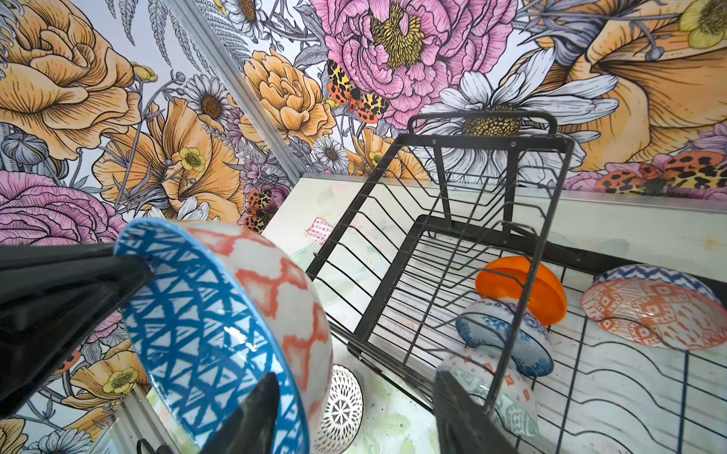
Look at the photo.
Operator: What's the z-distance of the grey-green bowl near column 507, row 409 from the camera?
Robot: about 0.302m
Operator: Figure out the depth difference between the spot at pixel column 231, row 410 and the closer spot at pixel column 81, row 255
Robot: about 0.037m
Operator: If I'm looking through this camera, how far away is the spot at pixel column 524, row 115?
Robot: about 0.409m
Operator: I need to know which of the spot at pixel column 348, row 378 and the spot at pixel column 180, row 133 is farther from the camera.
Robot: the spot at pixel column 180, row 133
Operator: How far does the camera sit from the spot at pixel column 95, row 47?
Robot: about 0.495m
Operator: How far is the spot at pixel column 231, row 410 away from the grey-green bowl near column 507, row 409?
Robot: about 0.313m
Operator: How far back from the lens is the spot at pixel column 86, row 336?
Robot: about 0.113m
